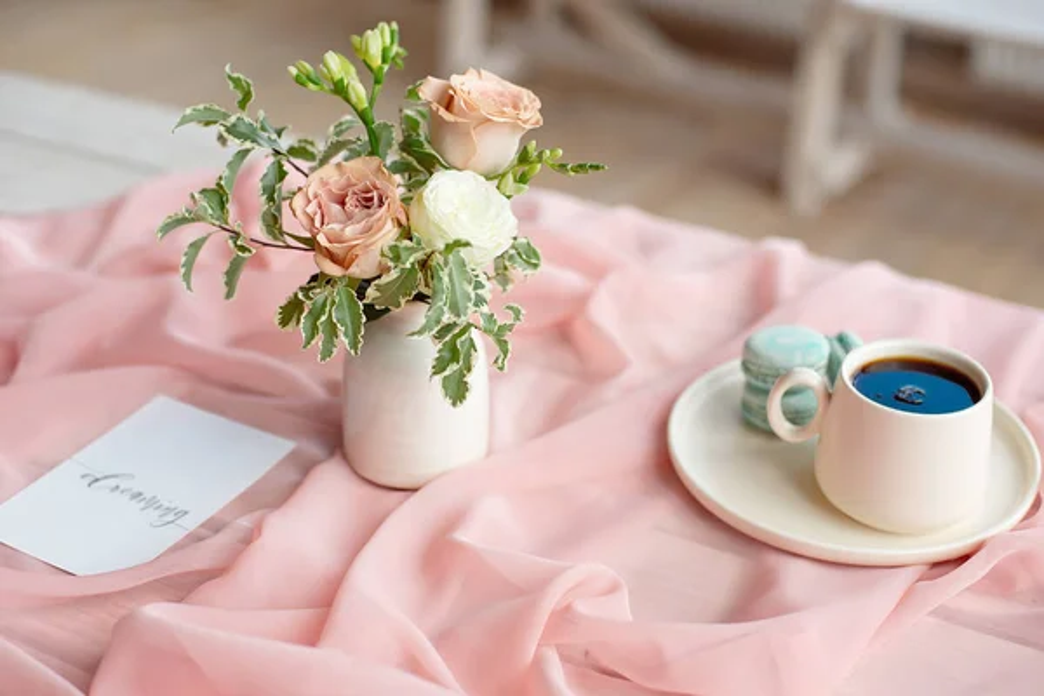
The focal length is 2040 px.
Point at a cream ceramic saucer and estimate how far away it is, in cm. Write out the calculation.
Pixel: (794, 496)
Edge pixels: (672, 455), (1017, 521)
Size in pixels = √((1017 - 672)² + (521 - 455)²) = 351 px
Actual size ≈ 17.7 cm
Depth = focal length × actual size / size in pixels = 2040 × 17.7 / 351 = 102.9 cm
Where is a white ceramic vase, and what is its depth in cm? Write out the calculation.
Pixel: (408, 408)
Edge pixels: (381, 317), (430, 479)
Size in pixels = √((430 - 381)² + (479 - 317)²) = 169 px
Actual size ≈ 8.5 cm
Depth = focal length × actual size / size in pixels = 2040 × 8.5 / 169 = 102.6 cm
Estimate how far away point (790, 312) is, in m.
1.169
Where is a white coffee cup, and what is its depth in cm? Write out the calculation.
Pixel: (895, 444)
Edge pixels: (769, 392), (985, 484)
Size in pixels = √((985 - 769)² + (484 - 392)²) = 235 px
Actual size ≈ 11.3 cm
Depth = focal length × actual size / size in pixels = 2040 × 11.3 / 235 = 98.1 cm
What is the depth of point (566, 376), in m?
1.147
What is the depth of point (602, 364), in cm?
115.1
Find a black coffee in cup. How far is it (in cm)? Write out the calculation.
Pixel: (917, 385)
Edge pixels: (853, 378), (982, 394)
Size in pixels = √((982 - 853)² + (394 - 378)²) = 130 px
Actual size ≈ 6.3 cm
Depth = focal length × actual size / size in pixels = 2040 × 6.3 / 130 = 98.9 cm
